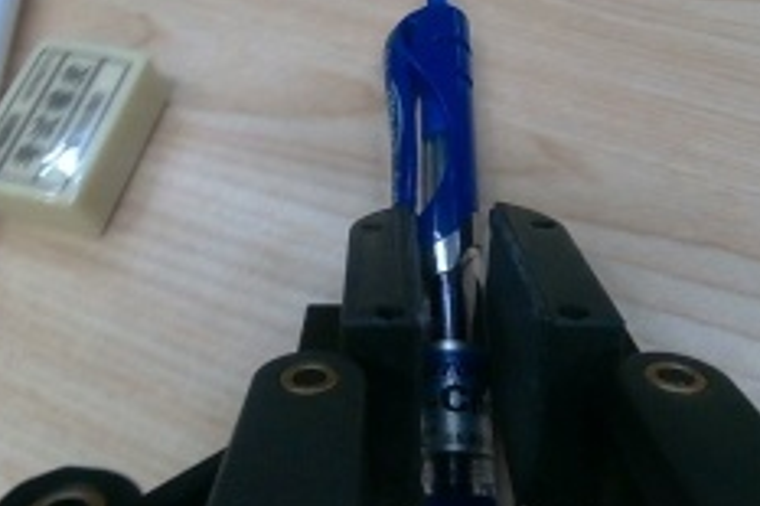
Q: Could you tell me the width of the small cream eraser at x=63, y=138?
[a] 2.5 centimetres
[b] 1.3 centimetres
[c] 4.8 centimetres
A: [a]
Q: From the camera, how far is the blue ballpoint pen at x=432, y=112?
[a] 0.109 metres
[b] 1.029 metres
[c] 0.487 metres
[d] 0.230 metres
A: [a]
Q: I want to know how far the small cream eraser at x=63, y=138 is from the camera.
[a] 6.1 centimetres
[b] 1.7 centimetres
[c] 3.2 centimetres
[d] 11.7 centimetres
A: [d]
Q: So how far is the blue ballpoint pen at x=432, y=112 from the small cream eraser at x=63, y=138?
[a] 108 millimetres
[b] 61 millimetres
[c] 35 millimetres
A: [b]
